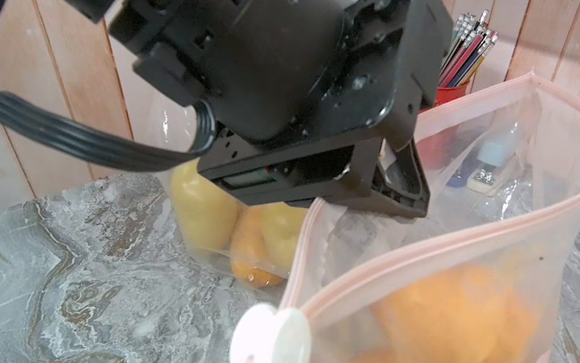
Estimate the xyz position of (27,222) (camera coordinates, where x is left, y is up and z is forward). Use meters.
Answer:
(0.294, -0.046, 0.472)

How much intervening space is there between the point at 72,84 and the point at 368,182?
527 mm

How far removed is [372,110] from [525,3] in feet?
1.87

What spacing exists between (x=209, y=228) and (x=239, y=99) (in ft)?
0.76

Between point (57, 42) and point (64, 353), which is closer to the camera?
point (64, 353)

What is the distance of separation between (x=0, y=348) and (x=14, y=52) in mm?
325

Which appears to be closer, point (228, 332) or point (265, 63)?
point (265, 63)

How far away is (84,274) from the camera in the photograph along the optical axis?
1.313ft

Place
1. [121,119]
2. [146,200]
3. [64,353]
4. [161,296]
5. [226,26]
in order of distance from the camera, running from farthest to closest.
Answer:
[121,119], [146,200], [161,296], [64,353], [226,26]

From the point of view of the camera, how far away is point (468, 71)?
1.582 ft

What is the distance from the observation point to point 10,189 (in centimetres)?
54.9

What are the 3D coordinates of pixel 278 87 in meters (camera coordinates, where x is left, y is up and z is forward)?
(0.003, 0.027, 0.122)

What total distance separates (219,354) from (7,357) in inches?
6.56

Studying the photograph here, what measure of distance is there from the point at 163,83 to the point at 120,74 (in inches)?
19.80

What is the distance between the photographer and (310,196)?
14.3cm

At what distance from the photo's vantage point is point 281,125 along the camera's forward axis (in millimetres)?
130

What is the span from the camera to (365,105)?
114 mm

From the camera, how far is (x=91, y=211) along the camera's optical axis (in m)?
0.49

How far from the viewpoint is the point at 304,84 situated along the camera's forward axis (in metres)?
0.12

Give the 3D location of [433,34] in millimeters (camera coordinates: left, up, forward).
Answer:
(-50, 47, 128)

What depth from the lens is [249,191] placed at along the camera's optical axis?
0.16 metres

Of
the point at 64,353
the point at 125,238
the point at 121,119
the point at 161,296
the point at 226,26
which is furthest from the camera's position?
the point at 121,119

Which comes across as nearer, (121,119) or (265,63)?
(265,63)
